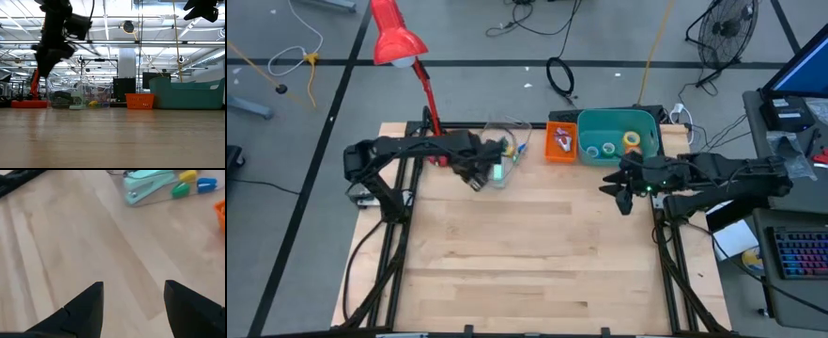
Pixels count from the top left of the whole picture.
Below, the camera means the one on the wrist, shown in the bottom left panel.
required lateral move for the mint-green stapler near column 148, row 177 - Right.
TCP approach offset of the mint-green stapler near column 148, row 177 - 15.2 inches.
